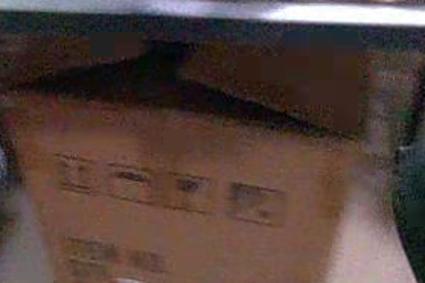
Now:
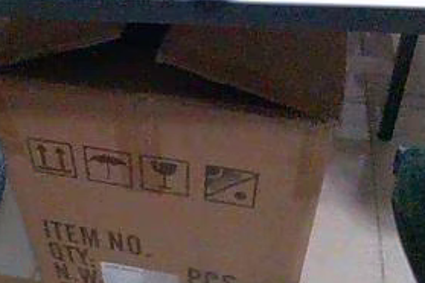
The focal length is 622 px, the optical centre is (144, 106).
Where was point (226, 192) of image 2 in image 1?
[249, 210]
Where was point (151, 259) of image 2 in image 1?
[172, 277]
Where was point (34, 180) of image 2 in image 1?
[56, 196]
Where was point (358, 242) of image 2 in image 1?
[383, 262]
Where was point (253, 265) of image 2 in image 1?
out of view
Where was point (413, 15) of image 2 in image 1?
out of view
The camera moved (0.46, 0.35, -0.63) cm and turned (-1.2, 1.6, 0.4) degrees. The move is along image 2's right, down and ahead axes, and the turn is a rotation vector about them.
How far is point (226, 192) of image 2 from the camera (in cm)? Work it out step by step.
Match in image 1: (249, 210)
Lens distortion: small
With the camera's turn undone = (249, 210) rotated by (1.2, -1.6, -0.4) degrees = (232, 196)
Parallax in x = 232 − 226 = 6 px, too small to triangulate
Depth ≈ 60.3 cm
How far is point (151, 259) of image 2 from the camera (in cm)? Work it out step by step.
Match in image 1: (172, 277)
Lens distortion: small
With the camera's turn undone = (172, 277) rotated by (1.2, -1.6, -0.4) degrees = (156, 263)
Parallax in x = 156 − 151 = 5 px, too small to triangulate
Depth ≈ 73.1 cm
